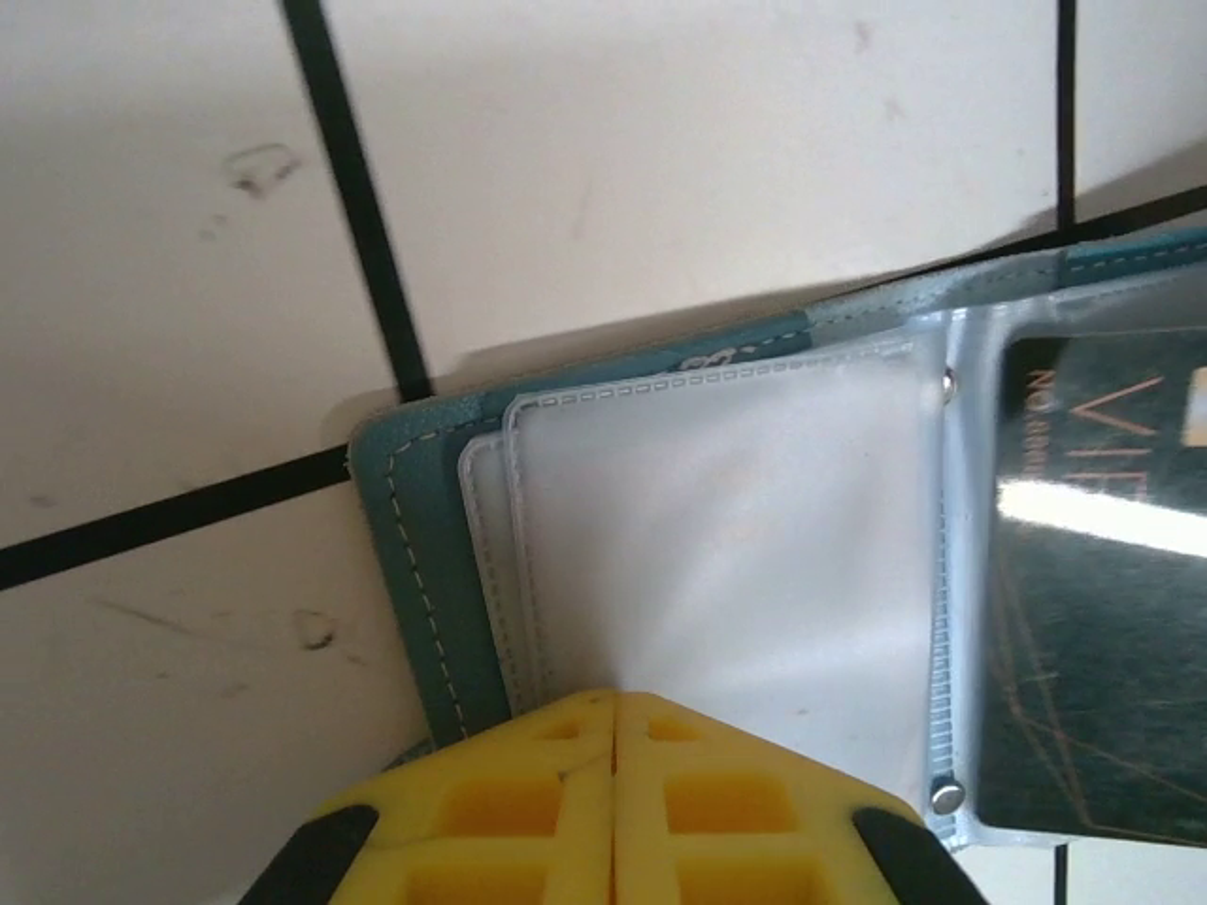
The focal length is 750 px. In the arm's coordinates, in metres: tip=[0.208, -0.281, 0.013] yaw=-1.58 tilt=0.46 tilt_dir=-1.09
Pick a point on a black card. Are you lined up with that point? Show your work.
Black card: pixel (1096, 617)
Where the gripper would land: (589, 699)
Error right in the picture ≈ 0.075 m
Error up in the picture ≈ 0.006 m
Picture right, in the arm's axes = (cos(yaw), sin(yaw)) = (cos(-1.58), sin(-1.58)) = (-0.009, -1.000)
Picture up, in the arm's axes = (-sin(yaw), cos(yaw)) = (1.000, -0.009)
Move = error right × picture right + error up × picture up = 0.075 × (-0.009, -1.000) + 0.006 × (1.000, -0.009) = (0.005, -0.075) m
New position = tip + move = (0.208, -0.281) + (0.005, -0.075) = (0.213, -0.356) m
Distance to move = √(0.005² + (-0.075)²) = 0.075 m
Lined up (within 0.02 m)? 0.075 ≥ 0.02, so no
